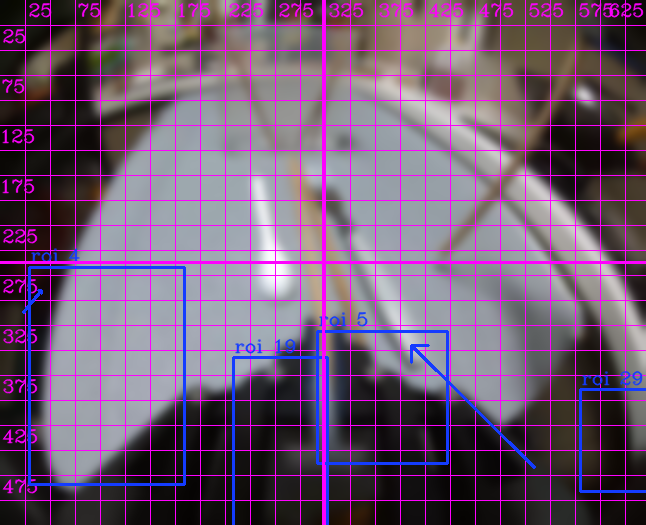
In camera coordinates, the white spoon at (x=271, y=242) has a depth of 15.6 centimeters.
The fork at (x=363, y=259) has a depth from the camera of 16.0 centimeters.
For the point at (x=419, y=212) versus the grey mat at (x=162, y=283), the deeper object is the point at (x=419, y=212).
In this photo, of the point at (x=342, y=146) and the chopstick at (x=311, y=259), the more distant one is the point at (x=342, y=146).
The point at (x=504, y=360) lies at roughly 12.8 centimeters from the camera.
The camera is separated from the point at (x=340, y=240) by 18.2 centimeters.
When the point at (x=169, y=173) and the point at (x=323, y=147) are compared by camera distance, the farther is the point at (x=323, y=147).
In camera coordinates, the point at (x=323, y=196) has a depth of 21.4 centimeters.
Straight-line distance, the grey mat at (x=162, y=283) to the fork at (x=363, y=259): 13.5 centimeters.
